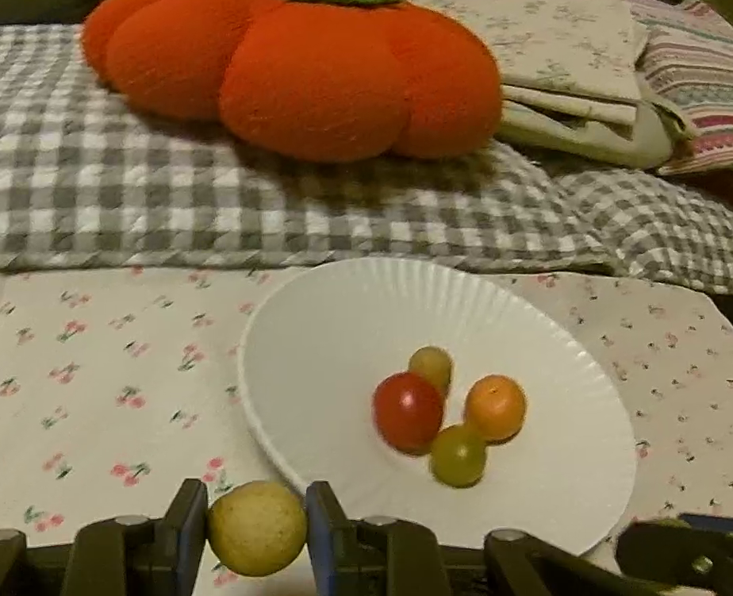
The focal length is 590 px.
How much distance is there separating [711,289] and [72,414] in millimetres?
608

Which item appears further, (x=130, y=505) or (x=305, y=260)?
(x=305, y=260)

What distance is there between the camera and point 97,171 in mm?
357

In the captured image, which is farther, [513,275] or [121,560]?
[513,275]

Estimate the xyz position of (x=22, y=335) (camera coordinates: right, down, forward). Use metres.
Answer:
(-0.194, 0.018, 0.295)

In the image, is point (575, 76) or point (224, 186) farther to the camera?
point (575, 76)

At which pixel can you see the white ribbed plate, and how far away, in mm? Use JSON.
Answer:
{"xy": [328, 330], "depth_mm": 321}

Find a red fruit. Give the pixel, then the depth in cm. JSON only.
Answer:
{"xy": [407, 409], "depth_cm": 28.3}

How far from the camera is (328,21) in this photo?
395mm

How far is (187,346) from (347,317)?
0.091 metres

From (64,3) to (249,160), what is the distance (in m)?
0.543

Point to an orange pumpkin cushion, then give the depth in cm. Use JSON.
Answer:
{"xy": [296, 59], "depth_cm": 36.4}

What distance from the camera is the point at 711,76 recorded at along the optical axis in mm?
640

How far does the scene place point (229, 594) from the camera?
21.1cm

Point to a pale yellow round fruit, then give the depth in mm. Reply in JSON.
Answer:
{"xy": [258, 528], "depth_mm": 129}

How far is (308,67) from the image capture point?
1.199 feet

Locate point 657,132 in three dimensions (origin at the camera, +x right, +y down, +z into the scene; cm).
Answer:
(35.0, -19.8, 62.2)

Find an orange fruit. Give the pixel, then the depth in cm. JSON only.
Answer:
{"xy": [493, 409], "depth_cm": 30.1}

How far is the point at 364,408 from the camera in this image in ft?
1.004

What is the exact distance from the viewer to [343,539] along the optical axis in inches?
4.27

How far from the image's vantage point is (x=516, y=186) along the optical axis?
1.686 feet

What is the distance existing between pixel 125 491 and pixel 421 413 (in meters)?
0.144
